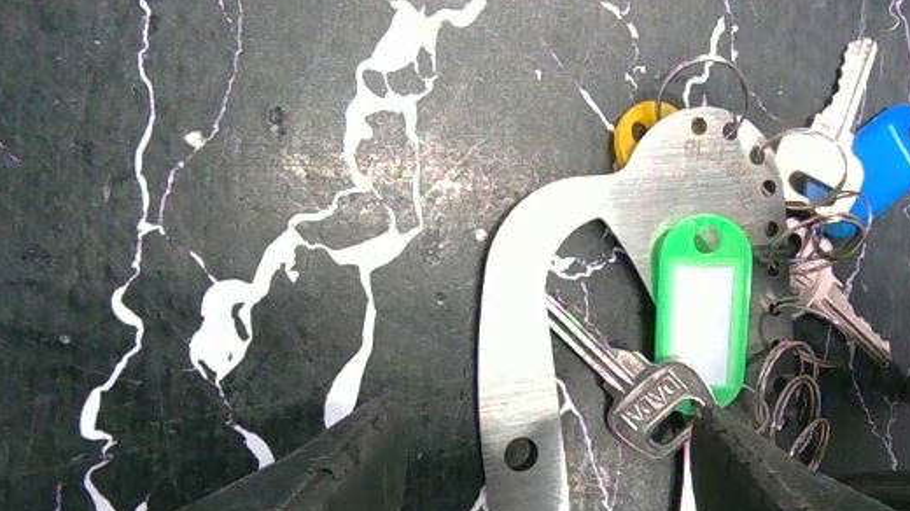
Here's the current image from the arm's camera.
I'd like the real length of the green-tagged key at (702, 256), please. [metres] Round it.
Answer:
0.04 m
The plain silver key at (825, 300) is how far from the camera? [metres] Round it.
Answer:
0.20 m
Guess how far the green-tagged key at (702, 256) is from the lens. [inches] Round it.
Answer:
7 in
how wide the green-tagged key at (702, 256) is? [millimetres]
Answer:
24 mm
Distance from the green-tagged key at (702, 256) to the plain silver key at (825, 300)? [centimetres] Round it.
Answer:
5 cm
